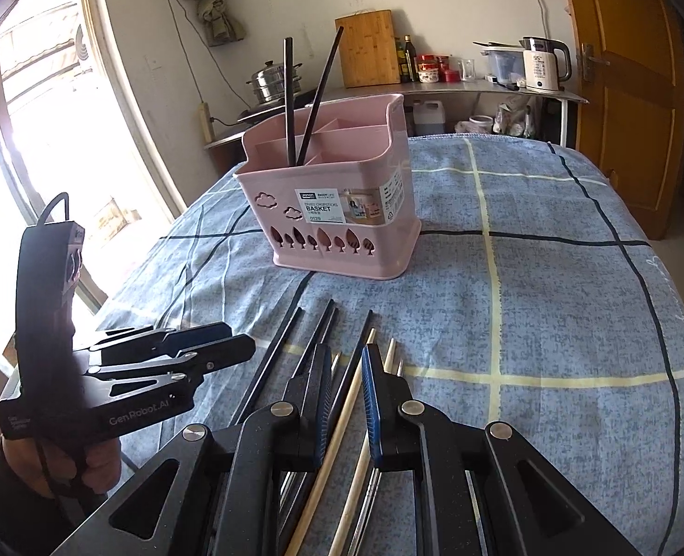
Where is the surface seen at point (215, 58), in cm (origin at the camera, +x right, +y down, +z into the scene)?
(-74.8, -130.1, 120.1)

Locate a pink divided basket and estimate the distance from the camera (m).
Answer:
[346,230], 0.236 m

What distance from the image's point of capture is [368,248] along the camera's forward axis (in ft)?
0.798

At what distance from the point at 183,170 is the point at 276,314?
1.379 m

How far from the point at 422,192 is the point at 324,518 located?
33.9cm

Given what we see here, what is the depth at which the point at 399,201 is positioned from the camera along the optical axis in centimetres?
22.8

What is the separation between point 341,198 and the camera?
212 mm

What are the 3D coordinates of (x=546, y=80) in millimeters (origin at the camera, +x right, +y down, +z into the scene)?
(771, -754, 675)

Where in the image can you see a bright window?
(43,132)

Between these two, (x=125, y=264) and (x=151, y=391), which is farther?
(x=125, y=264)

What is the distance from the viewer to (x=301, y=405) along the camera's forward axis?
0.082 m

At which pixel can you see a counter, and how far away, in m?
[439, 91], 0.882 m

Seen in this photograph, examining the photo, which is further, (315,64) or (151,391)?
(315,64)

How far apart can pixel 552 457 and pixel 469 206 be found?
0.868 feet

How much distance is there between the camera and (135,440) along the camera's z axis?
0.572 feet

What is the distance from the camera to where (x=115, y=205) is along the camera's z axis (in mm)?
2966

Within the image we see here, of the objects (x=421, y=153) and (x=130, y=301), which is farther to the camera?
(x=421, y=153)

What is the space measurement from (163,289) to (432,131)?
1.411m

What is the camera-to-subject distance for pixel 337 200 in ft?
0.707

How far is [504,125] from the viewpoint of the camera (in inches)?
43.67
